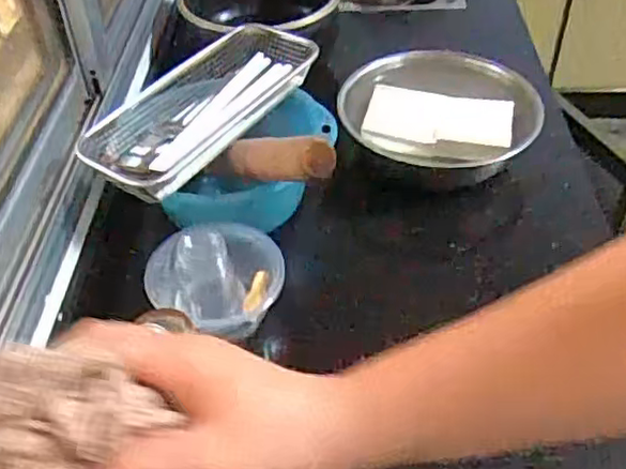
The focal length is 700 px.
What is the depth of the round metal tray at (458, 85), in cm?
90.2
